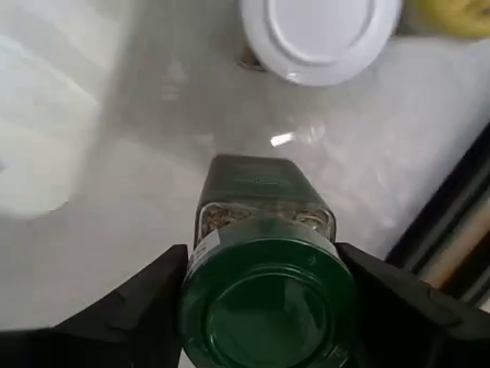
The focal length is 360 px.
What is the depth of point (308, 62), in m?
0.108
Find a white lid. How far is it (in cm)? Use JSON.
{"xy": [318, 38], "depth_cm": 10.6}
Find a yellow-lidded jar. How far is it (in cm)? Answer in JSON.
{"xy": [469, 20], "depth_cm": 10.5}
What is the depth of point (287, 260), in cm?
7.8
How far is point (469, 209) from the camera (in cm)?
22.8
